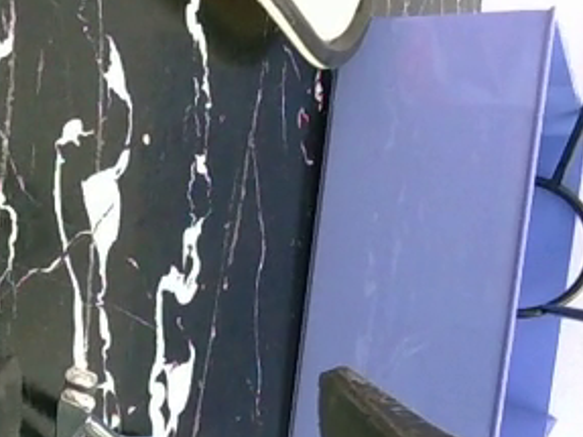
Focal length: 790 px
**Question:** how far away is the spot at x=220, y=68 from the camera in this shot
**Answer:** About 8.6 inches

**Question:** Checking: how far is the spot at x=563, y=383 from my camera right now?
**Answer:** About 25.4 inches

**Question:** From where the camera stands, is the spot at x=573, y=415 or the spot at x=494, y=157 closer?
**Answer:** The spot at x=494, y=157

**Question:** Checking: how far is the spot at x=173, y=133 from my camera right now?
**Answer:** About 7.8 inches

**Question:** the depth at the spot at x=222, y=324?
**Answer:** About 9.2 inches

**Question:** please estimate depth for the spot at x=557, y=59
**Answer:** About 12.5 inches

